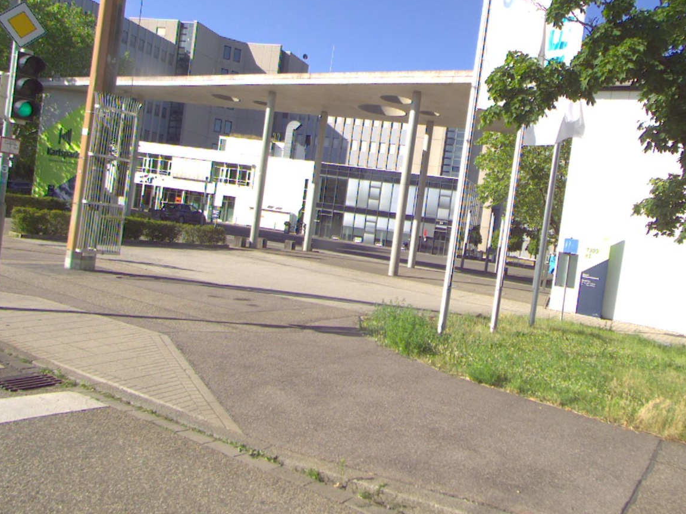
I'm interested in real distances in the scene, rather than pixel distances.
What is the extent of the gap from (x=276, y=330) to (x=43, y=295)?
3727 mm

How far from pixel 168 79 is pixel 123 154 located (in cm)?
2269

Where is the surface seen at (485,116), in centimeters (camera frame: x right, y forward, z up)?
(195, 782, 184)

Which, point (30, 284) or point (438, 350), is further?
point (30, 284)

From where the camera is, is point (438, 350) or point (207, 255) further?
point (207, 255)

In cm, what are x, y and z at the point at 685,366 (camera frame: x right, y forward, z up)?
(720, 1175, -222)

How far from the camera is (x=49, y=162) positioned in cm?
4125

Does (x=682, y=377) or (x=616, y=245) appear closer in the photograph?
(x=682, y=377)

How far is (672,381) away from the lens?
30.4 ft

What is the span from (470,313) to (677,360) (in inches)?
188

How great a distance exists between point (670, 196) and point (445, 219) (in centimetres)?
4976

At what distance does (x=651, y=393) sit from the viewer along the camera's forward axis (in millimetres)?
7786

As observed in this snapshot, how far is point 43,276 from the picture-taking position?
1134cm

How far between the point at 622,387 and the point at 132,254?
16124 millimetres

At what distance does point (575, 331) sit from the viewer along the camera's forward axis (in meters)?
14.6

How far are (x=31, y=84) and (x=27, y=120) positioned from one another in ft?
1.42

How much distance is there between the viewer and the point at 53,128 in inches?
1617

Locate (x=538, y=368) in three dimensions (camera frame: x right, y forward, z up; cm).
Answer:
(287, 839, -158)

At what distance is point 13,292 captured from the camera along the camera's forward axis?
9465mm

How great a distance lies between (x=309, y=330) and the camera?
8.70 meters

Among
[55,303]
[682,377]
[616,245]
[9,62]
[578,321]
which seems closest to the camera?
[55,303]

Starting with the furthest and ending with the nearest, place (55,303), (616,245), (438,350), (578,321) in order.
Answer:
(616,245) → (578,321) → (55,303) → (438,350)

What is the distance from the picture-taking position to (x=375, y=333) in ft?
28.6
